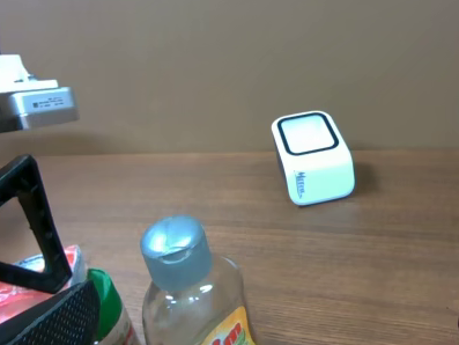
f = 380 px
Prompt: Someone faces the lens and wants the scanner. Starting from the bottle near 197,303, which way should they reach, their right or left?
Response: left

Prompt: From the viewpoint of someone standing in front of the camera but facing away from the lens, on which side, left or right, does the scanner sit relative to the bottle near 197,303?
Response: right

